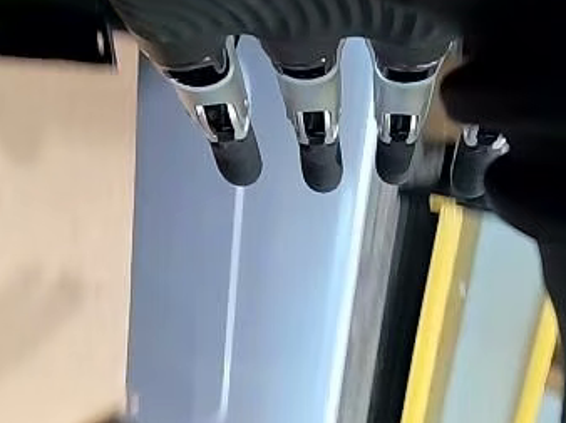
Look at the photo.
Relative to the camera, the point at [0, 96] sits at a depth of 0.206 m.
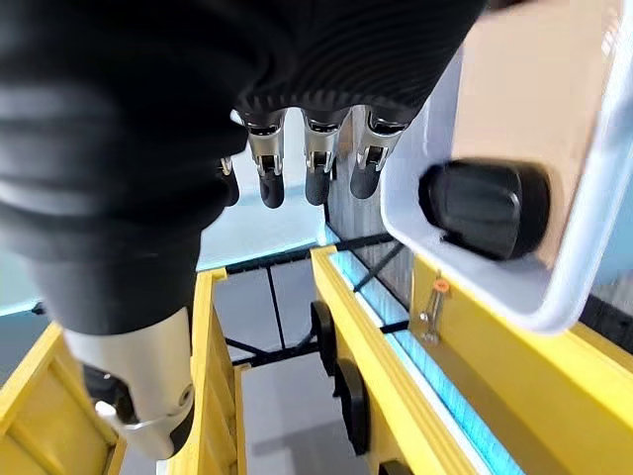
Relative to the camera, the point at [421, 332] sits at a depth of 0.979 m.
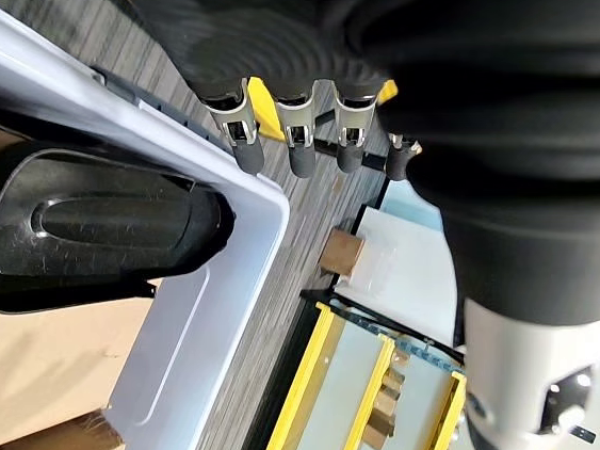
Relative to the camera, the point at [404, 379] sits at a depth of 1.480 m.
